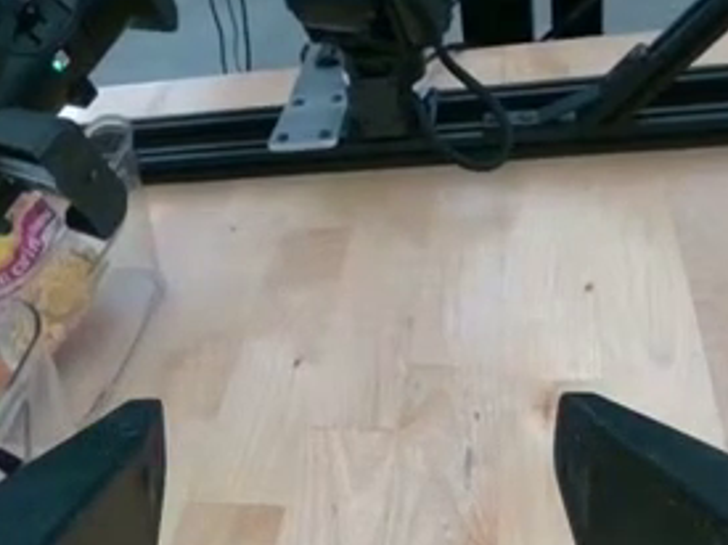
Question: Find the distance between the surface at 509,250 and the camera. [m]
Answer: 0.508 m.

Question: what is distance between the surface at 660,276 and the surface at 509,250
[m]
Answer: 0.083 m.

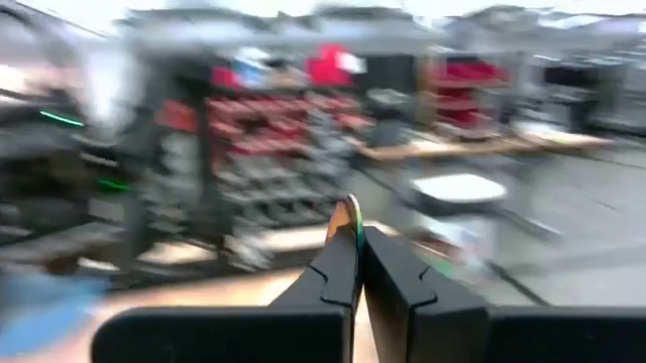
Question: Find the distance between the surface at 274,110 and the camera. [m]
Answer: 2.150 m.

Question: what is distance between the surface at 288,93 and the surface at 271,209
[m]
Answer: 0.796 m.

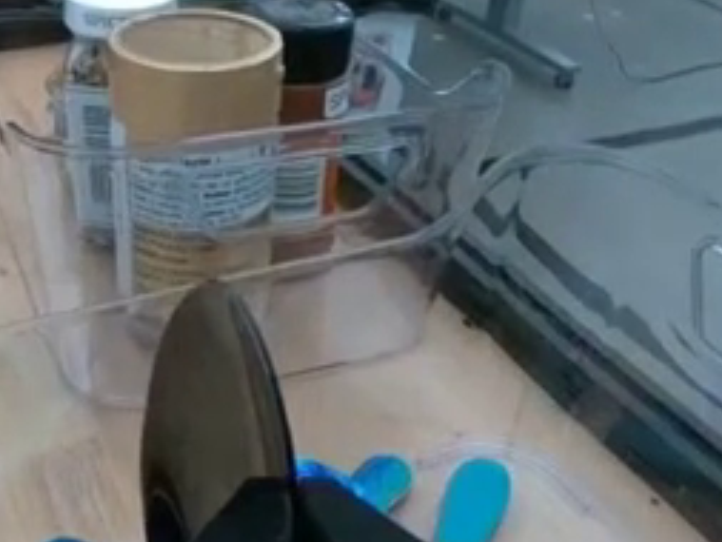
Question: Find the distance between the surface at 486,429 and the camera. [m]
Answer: 0.335 m.

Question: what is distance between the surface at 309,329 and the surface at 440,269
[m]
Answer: 0.059 m.

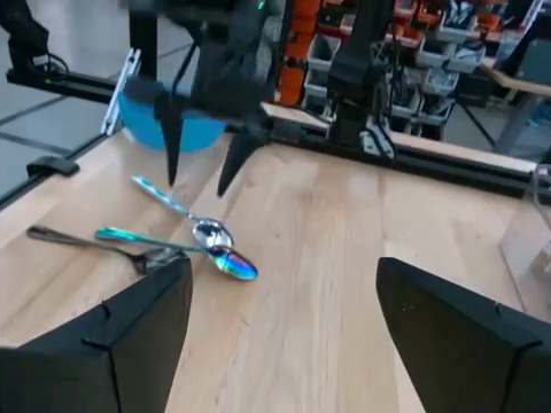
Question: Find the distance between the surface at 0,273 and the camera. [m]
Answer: 0.311 m.

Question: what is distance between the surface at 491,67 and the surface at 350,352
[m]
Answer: 2.147 m.

